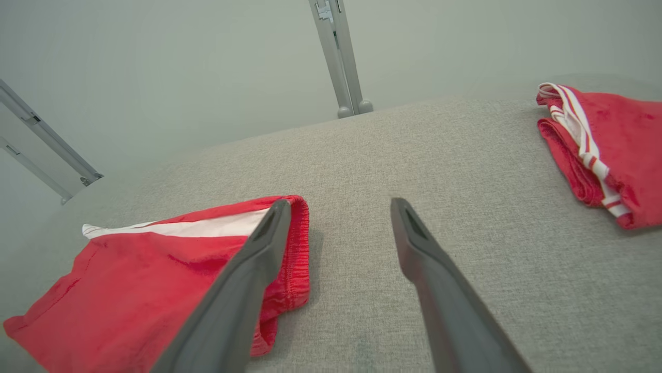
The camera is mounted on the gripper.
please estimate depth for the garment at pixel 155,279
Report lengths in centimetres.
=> 24.0 cm.
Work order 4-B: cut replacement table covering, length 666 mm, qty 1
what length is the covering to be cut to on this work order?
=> 666 mm
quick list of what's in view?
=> Red and white cloths, gripper fingers, grey surface, metal frame parts, pale wall
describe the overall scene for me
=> A gripper with two dark fingers is over a grey, fabric-like surface. Red cloth items with white stripes lie to the left and at the right edge. Behind them is a pale wall with metal frame parts standing against it.
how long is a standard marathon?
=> About 42.2 km
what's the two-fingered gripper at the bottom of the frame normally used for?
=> It's used to grasp, hold and move objects.
